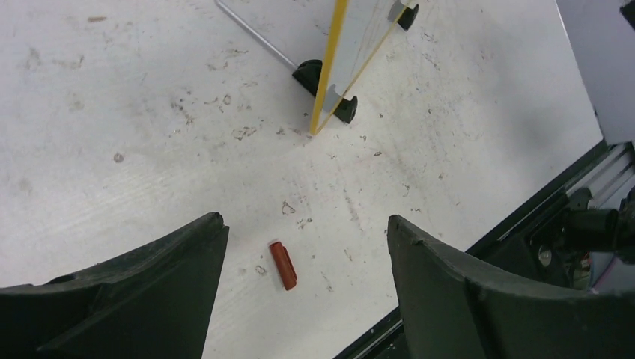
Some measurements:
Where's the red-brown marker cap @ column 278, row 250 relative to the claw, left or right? left
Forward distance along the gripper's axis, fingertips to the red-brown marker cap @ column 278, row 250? 5.2 centimeters more.
